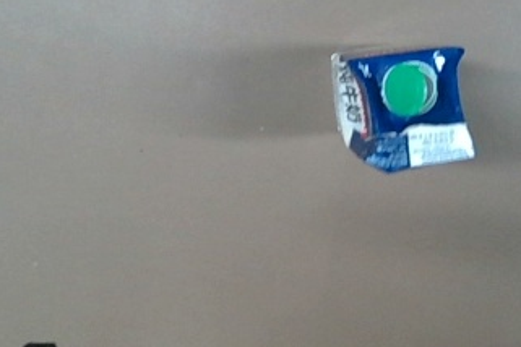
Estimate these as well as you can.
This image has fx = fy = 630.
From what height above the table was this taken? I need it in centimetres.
57.4
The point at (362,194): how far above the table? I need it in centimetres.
0.0
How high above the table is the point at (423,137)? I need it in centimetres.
20.0
